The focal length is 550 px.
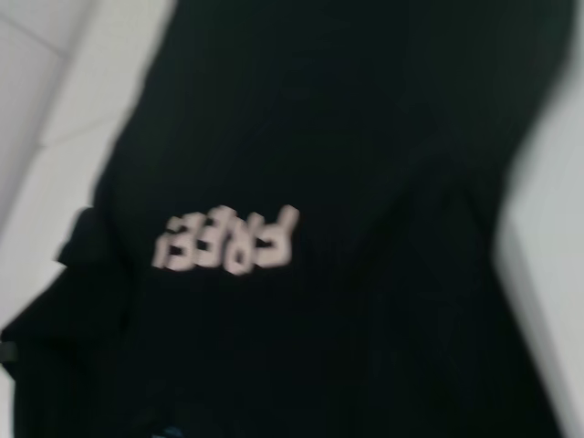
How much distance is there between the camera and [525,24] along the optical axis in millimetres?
338

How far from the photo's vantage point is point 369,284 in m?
0.34

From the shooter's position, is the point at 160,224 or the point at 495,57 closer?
the point at 495,57

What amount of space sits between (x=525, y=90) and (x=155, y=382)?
34.0cm

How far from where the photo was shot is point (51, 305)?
58.8 centimetres

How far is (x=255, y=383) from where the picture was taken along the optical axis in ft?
1.22

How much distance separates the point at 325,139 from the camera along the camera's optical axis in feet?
1.38

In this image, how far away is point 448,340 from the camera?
0.29 metres

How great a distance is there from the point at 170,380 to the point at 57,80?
74.5 centimetres

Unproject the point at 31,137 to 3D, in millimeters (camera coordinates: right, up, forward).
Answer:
(-452, 142, 949)

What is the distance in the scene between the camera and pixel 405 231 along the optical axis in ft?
1.09

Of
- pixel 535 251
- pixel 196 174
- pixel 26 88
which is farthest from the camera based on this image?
pixel 26 88

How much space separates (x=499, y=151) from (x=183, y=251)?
28.5cm

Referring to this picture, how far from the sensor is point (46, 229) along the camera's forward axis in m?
0.73

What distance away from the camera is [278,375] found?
35.9 cm

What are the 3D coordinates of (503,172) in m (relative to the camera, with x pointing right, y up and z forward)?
(0.113, 0.026, 0.307)

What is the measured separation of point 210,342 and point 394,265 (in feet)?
0.54

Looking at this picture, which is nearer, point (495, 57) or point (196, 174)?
point (495, 57)

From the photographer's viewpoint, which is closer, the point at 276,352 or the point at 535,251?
the point at 535,251

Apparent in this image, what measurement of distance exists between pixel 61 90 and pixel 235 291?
26.60 inches

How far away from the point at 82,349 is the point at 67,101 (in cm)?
49.8

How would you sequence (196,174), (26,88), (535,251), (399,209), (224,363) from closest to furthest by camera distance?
(535,251) < (399,209) < (224,363) < (196,174) < (26,88)

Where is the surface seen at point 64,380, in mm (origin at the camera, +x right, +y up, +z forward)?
(-222, -152, 532)
